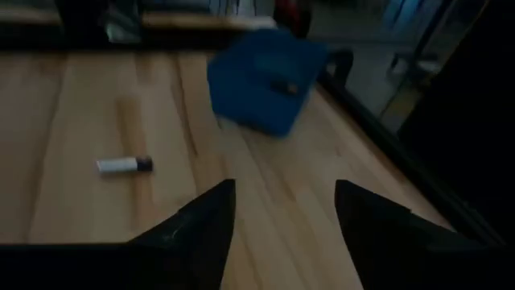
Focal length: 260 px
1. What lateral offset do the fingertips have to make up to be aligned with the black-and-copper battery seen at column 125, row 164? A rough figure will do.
14 cm to the left
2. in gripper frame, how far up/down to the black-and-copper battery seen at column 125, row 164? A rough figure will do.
5 cm down
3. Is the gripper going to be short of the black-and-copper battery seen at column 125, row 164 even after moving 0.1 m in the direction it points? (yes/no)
yes
